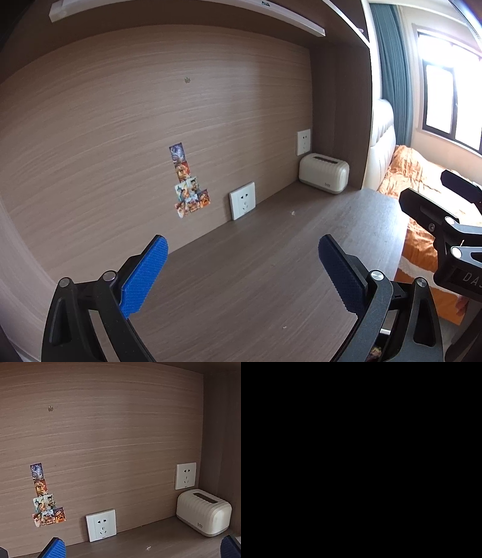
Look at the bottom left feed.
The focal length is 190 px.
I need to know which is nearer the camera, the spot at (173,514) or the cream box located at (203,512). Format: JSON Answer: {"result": "cream box located at (203,512)"}
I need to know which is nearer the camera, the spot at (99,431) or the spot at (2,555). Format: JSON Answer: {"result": "spot at (2,555)"}
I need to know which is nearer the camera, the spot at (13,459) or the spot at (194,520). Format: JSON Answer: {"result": "spot at (13,459)"}
